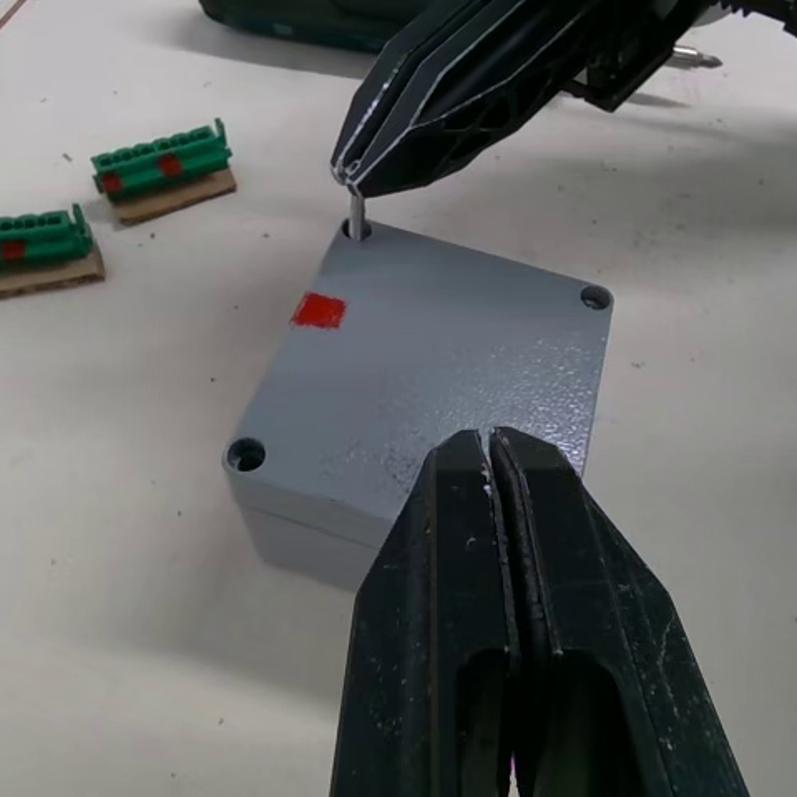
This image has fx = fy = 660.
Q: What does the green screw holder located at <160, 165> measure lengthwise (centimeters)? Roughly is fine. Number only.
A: 5
